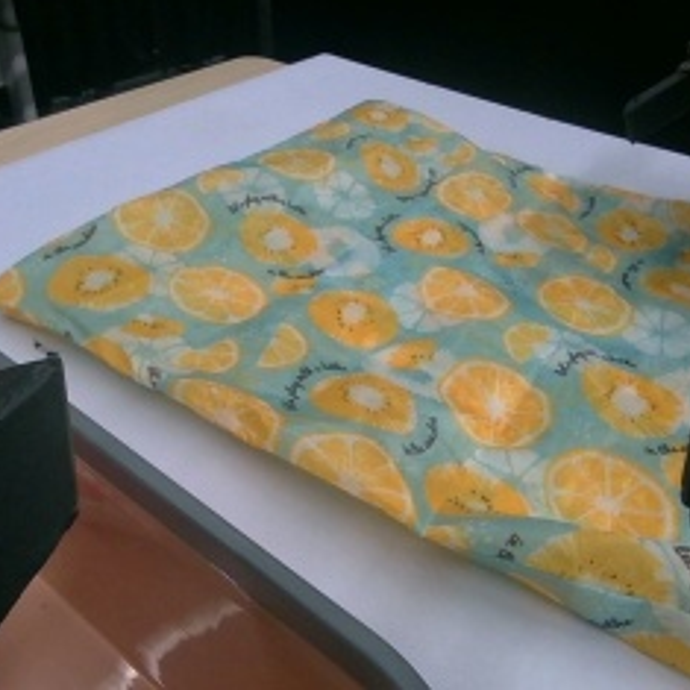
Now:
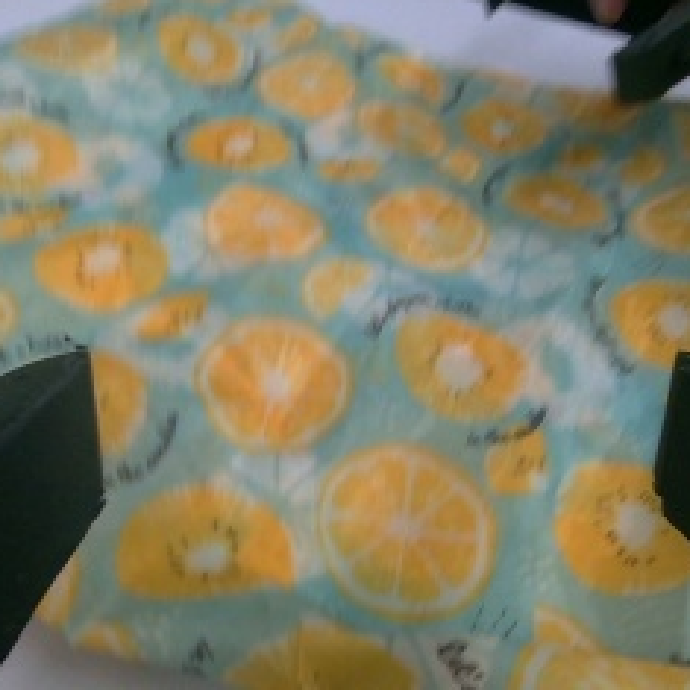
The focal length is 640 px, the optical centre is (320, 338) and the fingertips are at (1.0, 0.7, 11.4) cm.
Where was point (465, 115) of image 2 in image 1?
[599, 222]
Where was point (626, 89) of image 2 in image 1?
out of view
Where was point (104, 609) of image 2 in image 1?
[431, 520]
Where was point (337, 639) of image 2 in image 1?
[604, 537]
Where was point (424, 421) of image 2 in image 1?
[611, 435]
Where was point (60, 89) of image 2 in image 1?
[299, 194]
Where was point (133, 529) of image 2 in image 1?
[429, 482]
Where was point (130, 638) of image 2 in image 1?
[463, 532]
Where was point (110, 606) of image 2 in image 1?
[434, 519]
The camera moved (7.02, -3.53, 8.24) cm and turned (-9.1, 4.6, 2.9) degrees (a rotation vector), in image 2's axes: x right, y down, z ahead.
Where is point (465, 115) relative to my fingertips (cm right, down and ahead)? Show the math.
In image 1: (599, 222)
Lens distortion: small
Without the rotation = (599, 222) rotated by (9.1, -4.6, -2.9) degrees = (542, 105)
Disparity in x = 542 - 465 = 77 px
Pixels from centre = 542 - 320 = 222 px
Depth = (focal length × move right - pixels from centre × move ahead) / disparity = (640 × 7.02 - 222 × 8.24) / 77 = (4492.8 - 1829.28) / 77 = 2663.52 / 77 = 34.6 cm
Right of the camera = (x - centre x) × depth / focal length = (465 - 320) × 34.6 / 640 = 7.8 cm
Down from the camera = (y - centre y) × depth / focal length = (115 - 338) × 34.6 / 640 = -12.1 cm
From the fingertips = (right, down, depth) - fingertips = (7.8, -12.1, 34.6) - (1.0, 0.7, 11.4) = (6.8, -12.8, 23.2) cm
Between the fingers? no
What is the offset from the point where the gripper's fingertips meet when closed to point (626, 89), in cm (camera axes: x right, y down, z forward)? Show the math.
In image 1: out of view, so can't triangulate
Depth by eye ≈ 21.4 cm
Right of the camera = (x - centre x) × depth / focal length = (626 - 320) × 21.4 / 640 = 10.2 cm
Down from the camera = (y - centre y) × depth / focal length = (89 - 338) × 21.4 / 640 = -8.3 cm
From the fingertips = (right, down, depth) - fingertips = (10.2, -8.3, 21.4) - (1.0, 0.7, 11.4) = (9.2, -9.0, 10.0) cm
Between the fingers? no
